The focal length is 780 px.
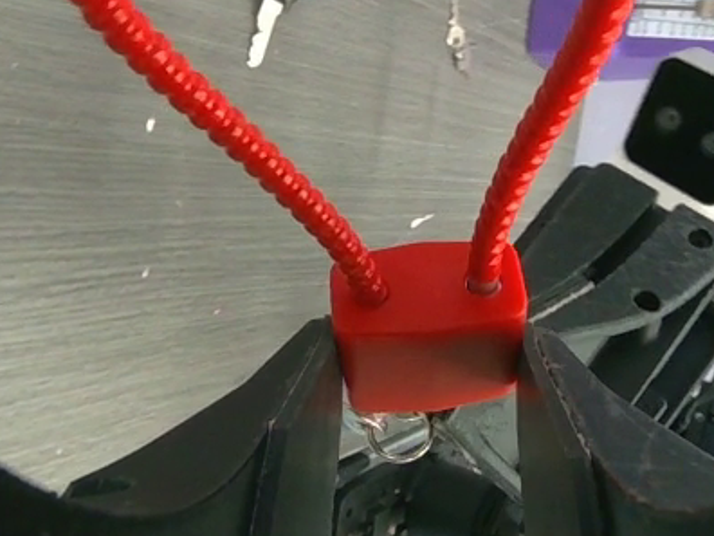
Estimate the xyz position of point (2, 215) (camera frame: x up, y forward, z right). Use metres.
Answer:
(0.019, 0.285, -0.122)

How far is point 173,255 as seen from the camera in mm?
352

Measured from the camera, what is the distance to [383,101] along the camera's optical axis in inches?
18.13

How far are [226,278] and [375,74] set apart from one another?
0.506 feet

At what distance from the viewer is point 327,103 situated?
1.373 feet

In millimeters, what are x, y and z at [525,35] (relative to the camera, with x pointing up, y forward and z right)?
(185, 604, 135)

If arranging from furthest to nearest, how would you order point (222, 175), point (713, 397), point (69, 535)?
point (222, 175)
point (713, 397)
point (69, 535)

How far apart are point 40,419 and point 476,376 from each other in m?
0.230

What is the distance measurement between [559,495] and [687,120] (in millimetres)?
202

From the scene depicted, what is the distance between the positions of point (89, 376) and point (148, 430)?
46 millimetres

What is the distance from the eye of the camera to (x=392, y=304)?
0.131m

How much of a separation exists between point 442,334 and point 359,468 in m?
0.395

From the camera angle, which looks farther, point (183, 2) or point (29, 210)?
point (183, 2)

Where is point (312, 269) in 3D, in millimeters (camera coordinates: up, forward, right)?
(-1, 437, -23)

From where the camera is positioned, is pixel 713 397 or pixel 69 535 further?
pixel 713 397

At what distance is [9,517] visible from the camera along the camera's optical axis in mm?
41

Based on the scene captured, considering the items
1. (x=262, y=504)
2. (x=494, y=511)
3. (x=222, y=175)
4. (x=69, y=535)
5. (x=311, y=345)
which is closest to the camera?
(x=69, y=535)

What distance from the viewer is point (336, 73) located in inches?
16.50

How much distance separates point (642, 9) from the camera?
57.5cm

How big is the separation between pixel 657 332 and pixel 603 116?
23.05 inches

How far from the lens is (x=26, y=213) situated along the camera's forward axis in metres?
0.292

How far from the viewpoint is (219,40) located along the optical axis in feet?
1.146
